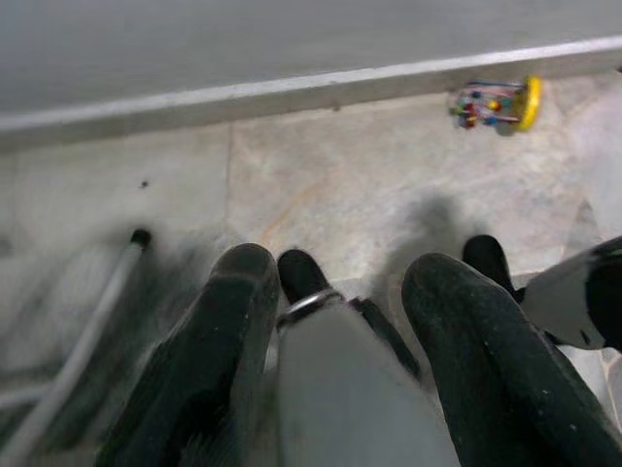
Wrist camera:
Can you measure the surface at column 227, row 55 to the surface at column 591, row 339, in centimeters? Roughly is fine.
50cm.
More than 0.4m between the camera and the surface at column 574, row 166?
Yes.
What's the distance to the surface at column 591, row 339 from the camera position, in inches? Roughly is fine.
14in.
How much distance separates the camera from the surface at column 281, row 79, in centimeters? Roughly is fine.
56cm.
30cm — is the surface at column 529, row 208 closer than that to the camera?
No.
